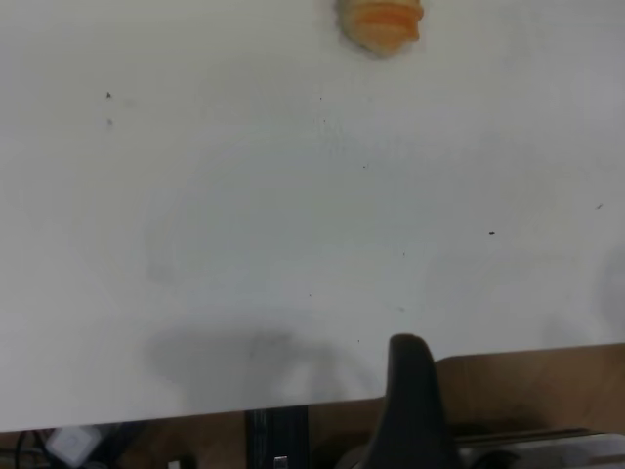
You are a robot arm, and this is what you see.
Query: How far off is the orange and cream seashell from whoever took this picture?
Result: 42.7 cm.
